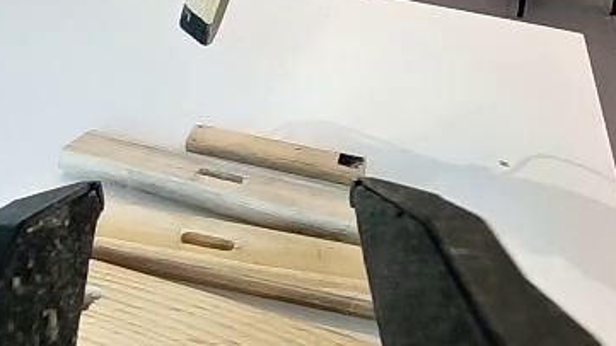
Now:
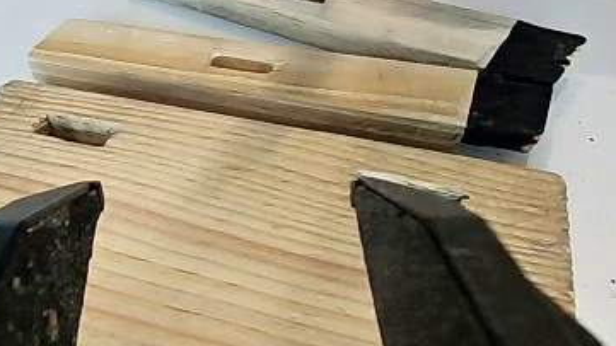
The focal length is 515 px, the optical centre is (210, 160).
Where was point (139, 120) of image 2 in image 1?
[119, 287]
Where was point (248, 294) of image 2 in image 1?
out of view
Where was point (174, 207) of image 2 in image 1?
out of view
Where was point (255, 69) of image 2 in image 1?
[218, 245]
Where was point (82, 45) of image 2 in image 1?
hidden
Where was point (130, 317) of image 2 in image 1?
out of view
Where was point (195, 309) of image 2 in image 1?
out of view
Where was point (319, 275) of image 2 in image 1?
out of view
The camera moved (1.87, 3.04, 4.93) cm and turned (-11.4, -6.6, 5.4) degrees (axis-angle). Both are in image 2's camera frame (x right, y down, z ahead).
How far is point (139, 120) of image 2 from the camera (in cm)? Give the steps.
Match in image 1: (119, 287)
Lens distortion: small
Without the rotation = (119, 287) rotated by (11.4, 6.6, -5.4) degrees = (188, 186)
Parallax in y = 186 - 120 = 66 px
Pixels from centre = 186 - 160 = 26 px
Depth = (focal length · move down - pixels from centre · move ahead) / parallax = (515 · 3.04 - 26 · 4.93) / 66 = (1565.6 - 128.18) / 66 = 1437.42 / 66 = 21.8 cm
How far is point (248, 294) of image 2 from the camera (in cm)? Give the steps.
Match in image 1: out of view, so can't triangulate
Depth ≈ 16.2 cm
